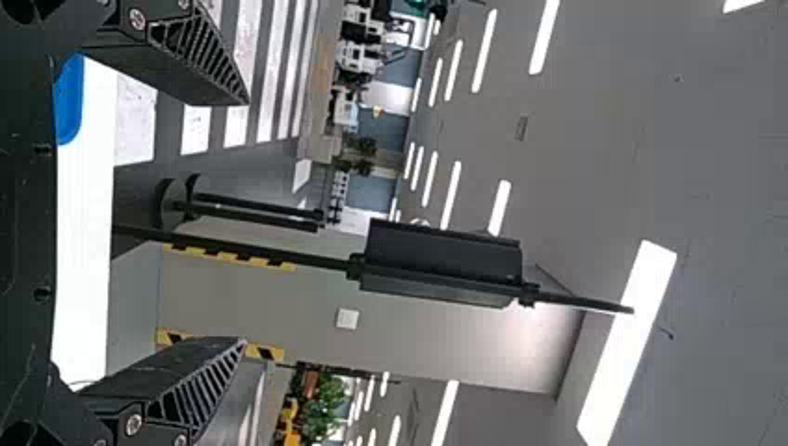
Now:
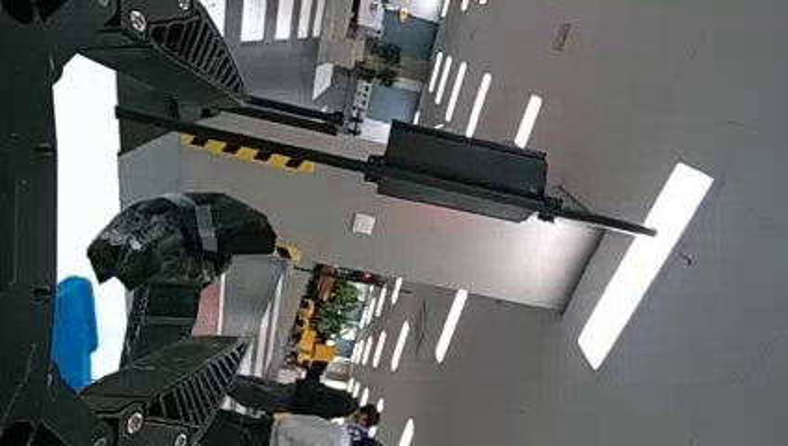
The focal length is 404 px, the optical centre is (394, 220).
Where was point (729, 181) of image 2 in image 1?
[692, 254]
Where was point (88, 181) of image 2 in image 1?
[77, 324]
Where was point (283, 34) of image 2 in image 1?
[264, 137]
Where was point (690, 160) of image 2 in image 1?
[653, 237]
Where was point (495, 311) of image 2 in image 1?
[488, 400]
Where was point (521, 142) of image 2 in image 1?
[494, 228]
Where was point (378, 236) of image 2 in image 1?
[363, 331]
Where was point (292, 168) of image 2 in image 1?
[274, 266]
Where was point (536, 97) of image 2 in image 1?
[505, 182]
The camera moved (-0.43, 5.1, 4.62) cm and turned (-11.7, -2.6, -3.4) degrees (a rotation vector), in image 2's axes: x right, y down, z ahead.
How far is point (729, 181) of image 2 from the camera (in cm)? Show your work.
Same point in image 1: (692, 254)
Lens distortion: small
Corrected for the turn = (692, 254) rotated by (11.7, 2.6, 3.4) degrees = (721, 190)
Disparity in y = 190 − 181 = 9 px, too small to triangulate
Estimated depth ≈ 174.7 cm
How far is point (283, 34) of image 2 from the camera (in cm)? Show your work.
Same point in image 1: (264, 137)
Lens distortion: small
Corrected for the turn = (264, 137) rotated by (11.7, 2.6, 3.4) degrees = (284, 40)
Disparity in y = 40 − 34 = 6 px, too small to triangulate
Estimated depth ≈ 371.1 cm
